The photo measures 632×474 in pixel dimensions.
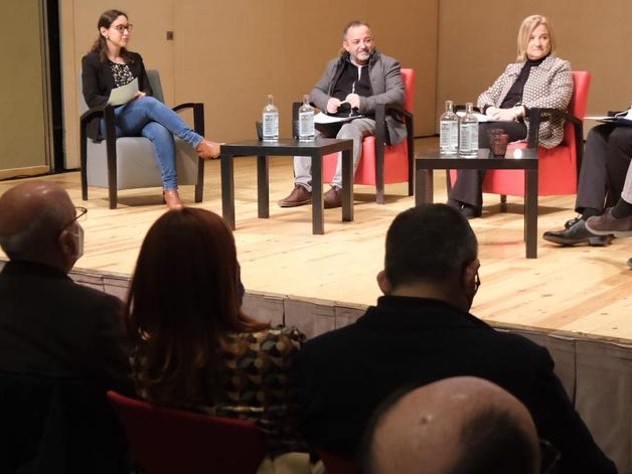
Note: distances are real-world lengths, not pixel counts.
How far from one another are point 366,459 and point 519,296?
2.99 m

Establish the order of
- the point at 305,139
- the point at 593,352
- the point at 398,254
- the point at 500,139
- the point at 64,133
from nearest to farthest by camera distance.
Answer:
the point at 398,254 < the point at 593,352 < the point at 500,139 < the point at 305,139 < the point at 64,133

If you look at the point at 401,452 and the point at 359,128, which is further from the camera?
the point at 359,128

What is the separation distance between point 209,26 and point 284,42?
1002mm

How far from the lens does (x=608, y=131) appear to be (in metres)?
5.16

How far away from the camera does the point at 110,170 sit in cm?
643

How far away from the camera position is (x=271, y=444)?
6.79ft

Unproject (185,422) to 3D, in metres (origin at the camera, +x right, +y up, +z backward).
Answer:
(-0.23, -0.33, -2.01)

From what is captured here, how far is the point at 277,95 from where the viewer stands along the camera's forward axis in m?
10.3

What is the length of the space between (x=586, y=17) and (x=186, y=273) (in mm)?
9202

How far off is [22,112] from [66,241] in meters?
5.79

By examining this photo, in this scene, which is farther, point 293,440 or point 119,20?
point 119,20

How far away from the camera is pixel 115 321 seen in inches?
95.1

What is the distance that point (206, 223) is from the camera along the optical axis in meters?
2.22

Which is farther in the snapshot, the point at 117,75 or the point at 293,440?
the point at 117,75

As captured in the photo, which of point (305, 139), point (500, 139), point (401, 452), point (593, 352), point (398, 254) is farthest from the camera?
point (305, 139)

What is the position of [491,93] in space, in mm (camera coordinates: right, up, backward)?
(988, 810, -6354)

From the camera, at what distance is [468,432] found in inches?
40.1

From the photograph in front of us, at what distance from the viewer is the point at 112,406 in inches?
86.2

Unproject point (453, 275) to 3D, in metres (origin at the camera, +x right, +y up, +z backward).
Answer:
(0.25, -0.07, -2.03)

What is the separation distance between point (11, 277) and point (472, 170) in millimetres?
3666

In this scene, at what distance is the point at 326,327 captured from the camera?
152 inches

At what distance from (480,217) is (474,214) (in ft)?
0.13
